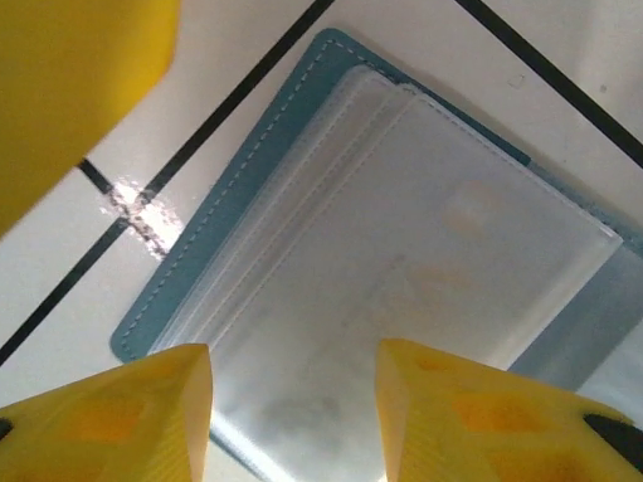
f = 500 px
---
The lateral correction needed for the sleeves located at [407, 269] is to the right.
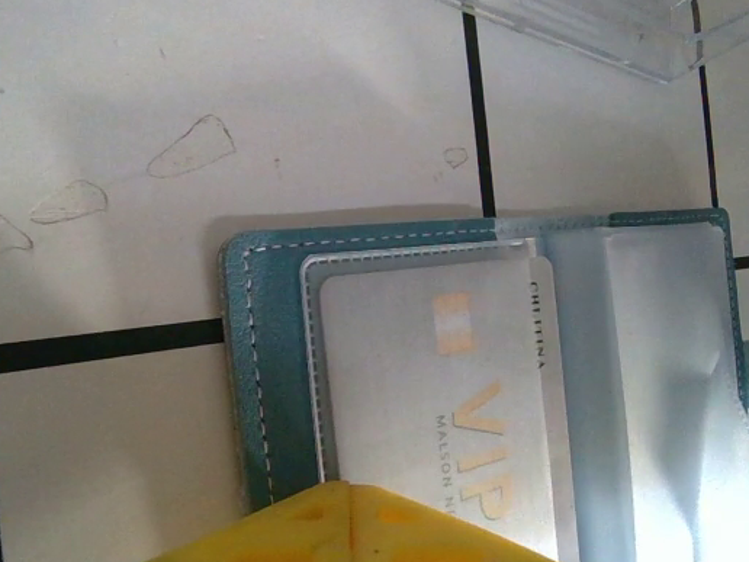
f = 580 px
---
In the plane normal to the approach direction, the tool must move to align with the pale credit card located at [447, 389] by 2 cm to the right and 1 cm up.
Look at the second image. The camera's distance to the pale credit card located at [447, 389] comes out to 11 cm.
